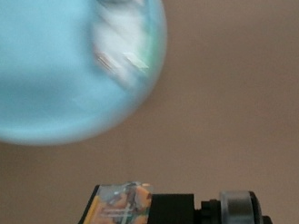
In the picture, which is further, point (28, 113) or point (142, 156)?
point (142, 156)

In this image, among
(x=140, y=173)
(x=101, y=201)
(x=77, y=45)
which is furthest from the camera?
(x=140, y=173)

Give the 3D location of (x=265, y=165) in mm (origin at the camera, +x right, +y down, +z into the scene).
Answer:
(124, 58, 368)

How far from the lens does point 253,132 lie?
1.108ft

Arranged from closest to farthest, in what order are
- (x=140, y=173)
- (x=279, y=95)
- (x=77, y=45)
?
1. (x=77, y=45)
2. (x=279, y=95)
3. (x=140, y=173)

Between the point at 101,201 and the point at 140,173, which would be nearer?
the point at 101,201

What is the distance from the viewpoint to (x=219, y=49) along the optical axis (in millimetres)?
281

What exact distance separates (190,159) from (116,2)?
0.606ft

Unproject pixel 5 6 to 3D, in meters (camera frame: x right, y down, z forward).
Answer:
(-0.095, -0.071, 0.246)

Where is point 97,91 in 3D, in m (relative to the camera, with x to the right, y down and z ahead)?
(-0.040, -0.016, 0.289)

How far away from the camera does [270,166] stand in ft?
1.210

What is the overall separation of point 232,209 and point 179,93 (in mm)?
182

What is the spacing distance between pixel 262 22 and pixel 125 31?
11.3cm

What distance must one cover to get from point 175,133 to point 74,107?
0.093 m

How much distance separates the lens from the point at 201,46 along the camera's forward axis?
0.278 metres

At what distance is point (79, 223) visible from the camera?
5.41 inches

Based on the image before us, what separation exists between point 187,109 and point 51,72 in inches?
4.61

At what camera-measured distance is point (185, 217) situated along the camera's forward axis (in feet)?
0.413

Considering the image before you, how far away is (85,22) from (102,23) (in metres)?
0.029

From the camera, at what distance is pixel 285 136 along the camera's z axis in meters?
0.345

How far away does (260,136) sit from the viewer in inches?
13.46

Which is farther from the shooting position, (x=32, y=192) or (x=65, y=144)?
(x=32, y=192)

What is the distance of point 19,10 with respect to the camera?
249 mm
